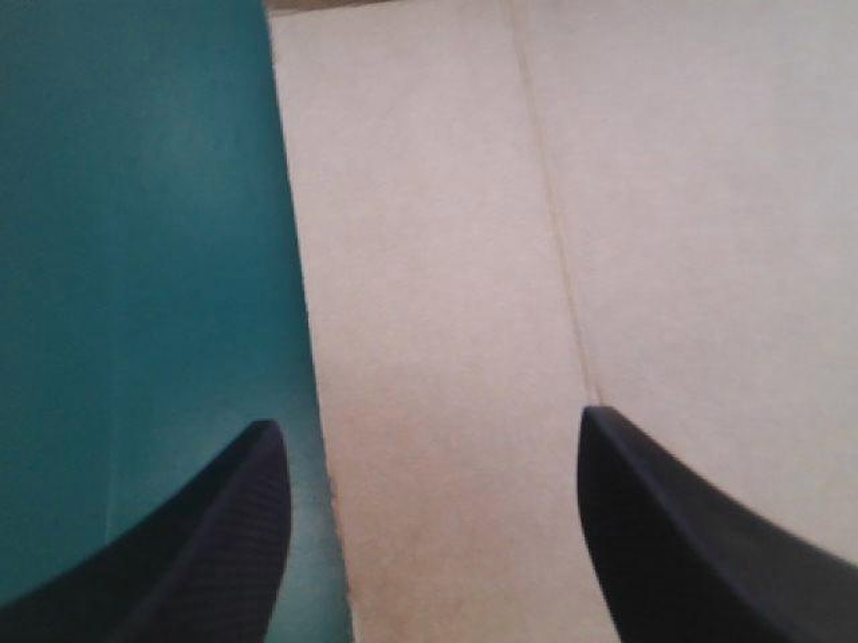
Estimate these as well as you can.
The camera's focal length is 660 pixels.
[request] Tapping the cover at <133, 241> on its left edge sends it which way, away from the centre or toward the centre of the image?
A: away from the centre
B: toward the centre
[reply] B: toward the centre
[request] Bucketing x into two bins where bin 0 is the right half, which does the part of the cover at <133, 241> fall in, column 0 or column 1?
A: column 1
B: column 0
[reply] A: column 1
